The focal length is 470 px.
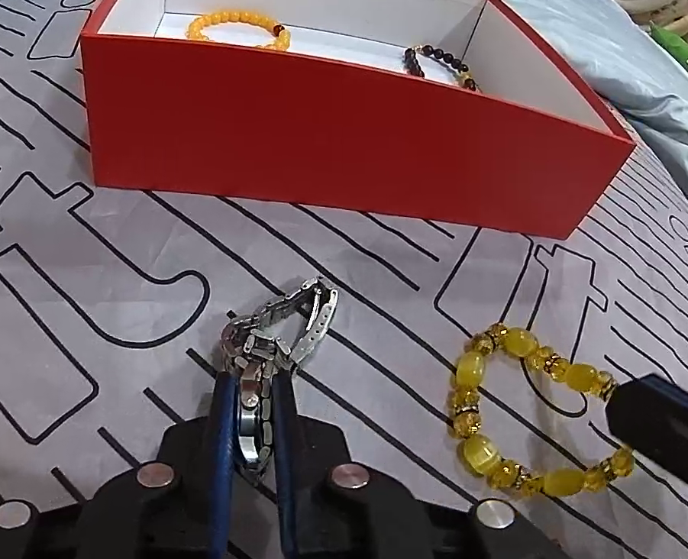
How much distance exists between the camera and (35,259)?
0.442ft

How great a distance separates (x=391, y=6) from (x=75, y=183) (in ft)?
0.80

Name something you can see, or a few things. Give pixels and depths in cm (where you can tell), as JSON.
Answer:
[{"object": "silver metal watch", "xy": [276, 332], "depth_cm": 14.9}, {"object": "red box", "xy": [329, 149], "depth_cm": 16.3}, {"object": "orange bead bracelet", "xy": [237, 27]}, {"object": "dark bead bracelet", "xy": [440, 65]}]

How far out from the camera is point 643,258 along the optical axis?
24.6 cm

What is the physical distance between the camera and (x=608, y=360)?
0.19m

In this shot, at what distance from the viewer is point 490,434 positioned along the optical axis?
15.2 centimetres

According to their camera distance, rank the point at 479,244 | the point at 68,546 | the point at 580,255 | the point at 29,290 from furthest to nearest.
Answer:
the point at 580,255 > the point at 479,244 > the point at 29,290 > the point at 68,546

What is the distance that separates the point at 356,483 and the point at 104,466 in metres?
0.07

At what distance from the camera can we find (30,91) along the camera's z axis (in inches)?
7.17

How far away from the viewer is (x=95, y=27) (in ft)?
0.39

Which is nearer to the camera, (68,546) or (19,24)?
(68,546)

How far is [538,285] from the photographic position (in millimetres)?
201

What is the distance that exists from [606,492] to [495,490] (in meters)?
0.06

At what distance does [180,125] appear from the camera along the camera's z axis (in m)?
0.14

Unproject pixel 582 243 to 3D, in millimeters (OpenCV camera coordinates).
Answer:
(131, -18, 233)

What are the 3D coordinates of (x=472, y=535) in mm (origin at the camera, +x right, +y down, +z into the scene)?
(23, 42, 69)

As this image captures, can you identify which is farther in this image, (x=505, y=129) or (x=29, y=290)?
(x=505, y=129)

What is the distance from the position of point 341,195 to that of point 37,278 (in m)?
0.12
